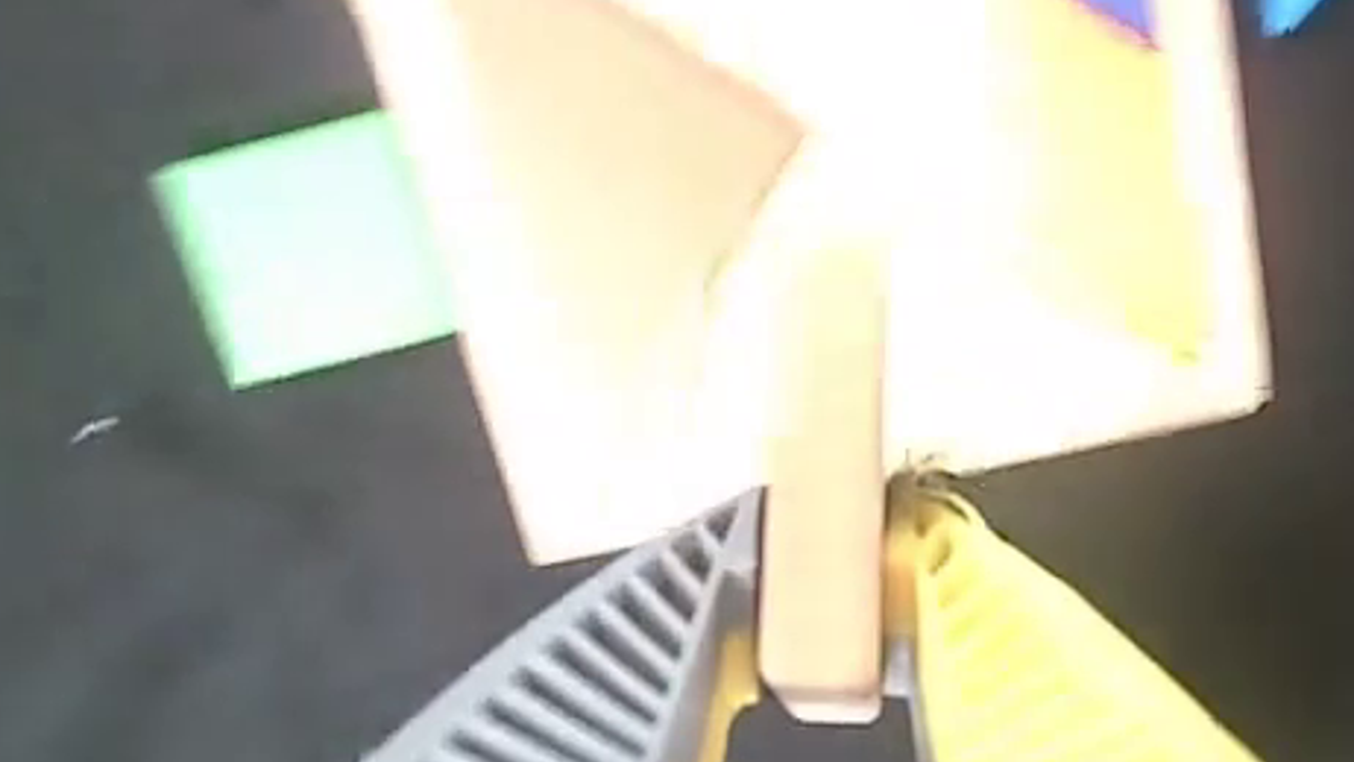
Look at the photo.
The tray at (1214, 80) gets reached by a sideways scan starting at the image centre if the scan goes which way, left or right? right
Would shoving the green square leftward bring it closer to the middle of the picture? no
